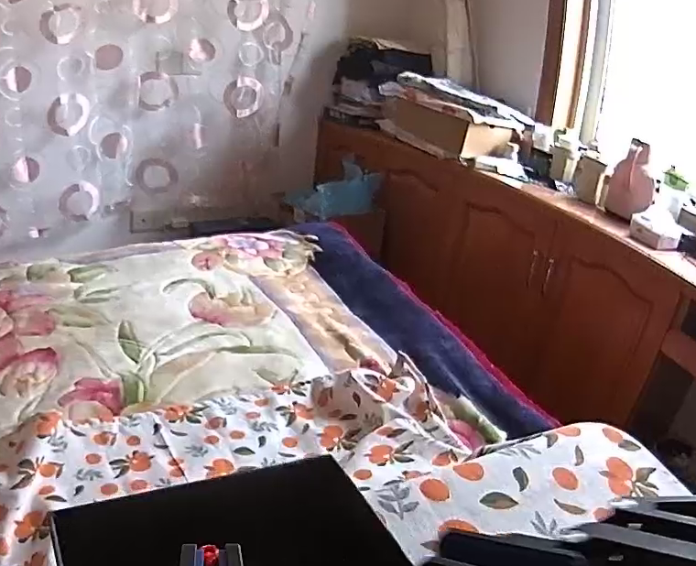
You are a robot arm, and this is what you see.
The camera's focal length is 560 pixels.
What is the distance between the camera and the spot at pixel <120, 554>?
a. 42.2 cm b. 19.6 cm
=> b
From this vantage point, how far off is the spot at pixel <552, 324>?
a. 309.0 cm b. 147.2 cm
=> b
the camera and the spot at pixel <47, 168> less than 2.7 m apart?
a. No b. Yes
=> b
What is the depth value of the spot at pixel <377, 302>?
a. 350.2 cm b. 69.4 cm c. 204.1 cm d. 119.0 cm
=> d
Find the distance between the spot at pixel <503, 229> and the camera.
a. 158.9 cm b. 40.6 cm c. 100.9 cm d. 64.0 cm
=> a
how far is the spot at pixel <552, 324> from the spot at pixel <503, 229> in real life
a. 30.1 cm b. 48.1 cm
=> a
